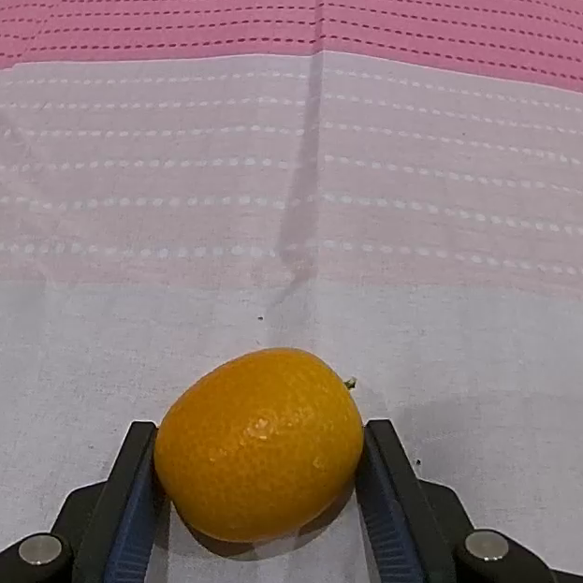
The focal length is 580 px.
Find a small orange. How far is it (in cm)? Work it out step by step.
Position in the image: (261, 444)
Endpoints: (171, 503), (350, 394)
Size in pixels = √((350 − 171)² + (503 − 394)²) = 210 px
Actual size ≈ 3.8 cm
Distance = focal length × actual size ÷ size in pixels = 580 × 3.8 ÷ 210 = 10.5 cm
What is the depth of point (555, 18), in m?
0.27
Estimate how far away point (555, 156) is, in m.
0.20
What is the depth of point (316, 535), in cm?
11.4
